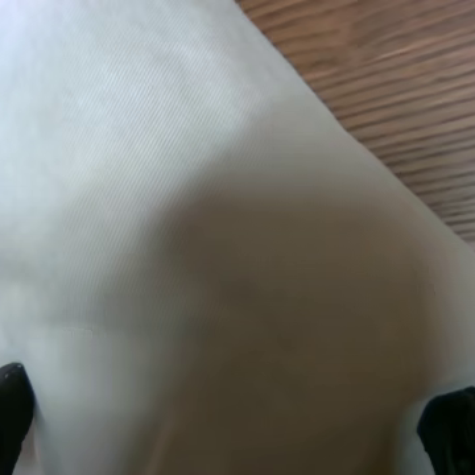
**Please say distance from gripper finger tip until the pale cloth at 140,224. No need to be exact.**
Roughly 5 cm.

